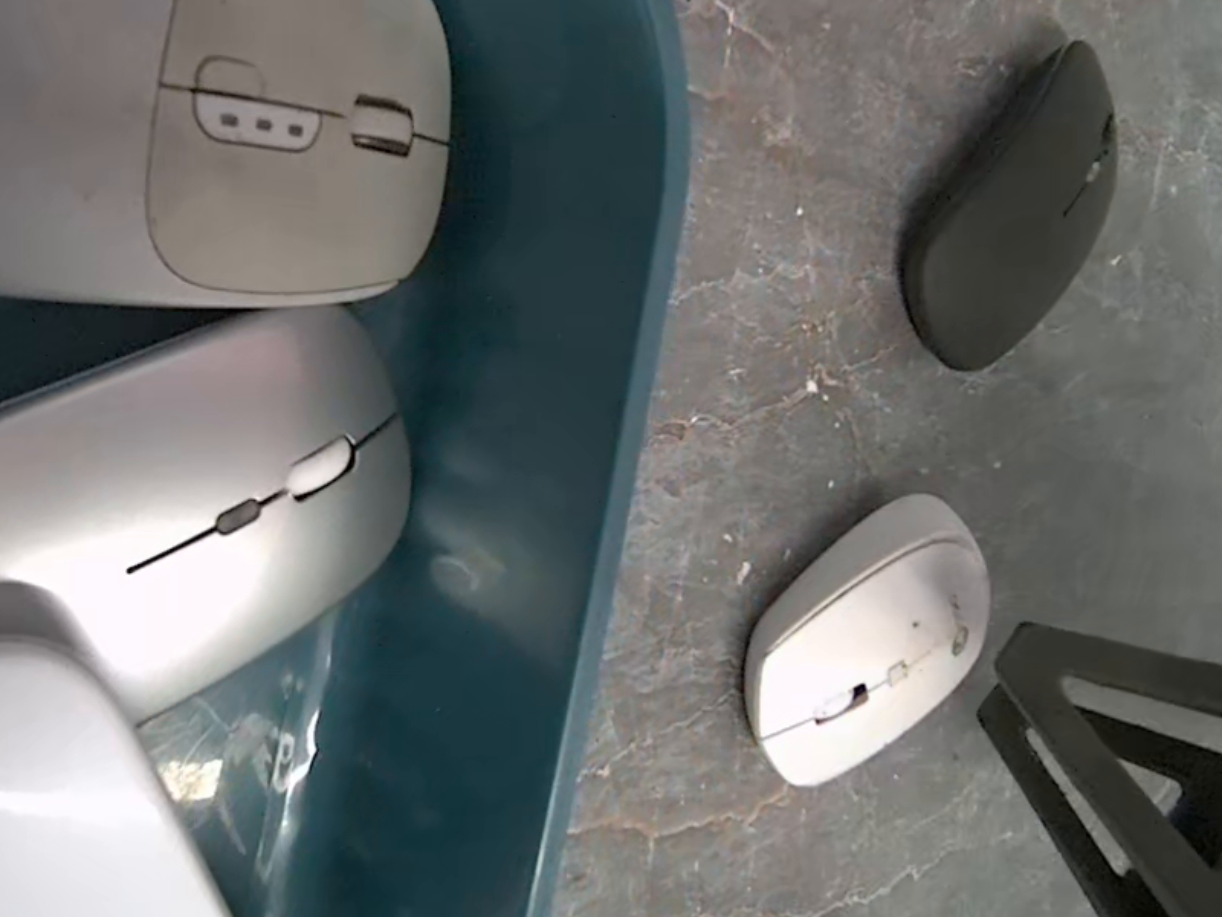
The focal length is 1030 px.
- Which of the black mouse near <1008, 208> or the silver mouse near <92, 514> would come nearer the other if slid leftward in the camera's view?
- the black mouse
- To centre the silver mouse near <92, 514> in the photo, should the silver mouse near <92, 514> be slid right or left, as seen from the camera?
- right
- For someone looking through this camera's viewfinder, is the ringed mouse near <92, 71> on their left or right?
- left
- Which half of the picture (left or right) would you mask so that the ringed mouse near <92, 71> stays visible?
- right
